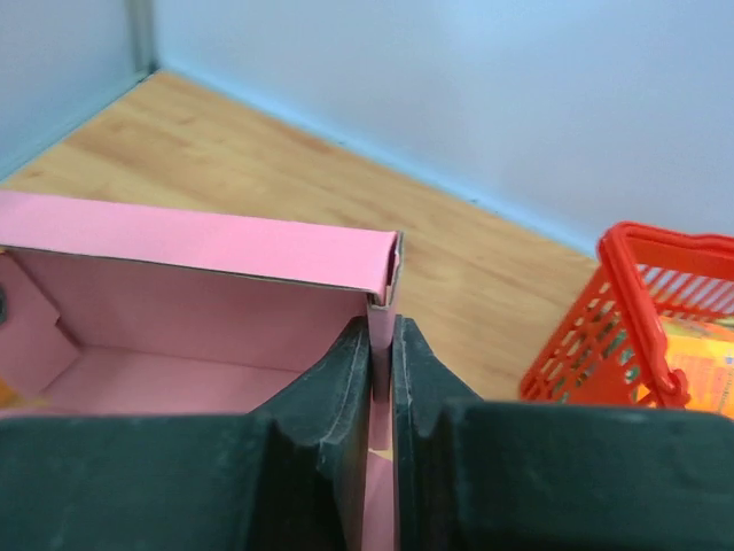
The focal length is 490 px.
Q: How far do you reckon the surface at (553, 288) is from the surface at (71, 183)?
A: 63.1 cm
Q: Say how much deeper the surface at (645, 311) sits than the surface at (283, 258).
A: 22.4 cm
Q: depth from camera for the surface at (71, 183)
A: 58.8 cm
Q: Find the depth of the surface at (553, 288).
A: 68.0 cm
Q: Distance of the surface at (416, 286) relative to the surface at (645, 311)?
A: 31.3 cm
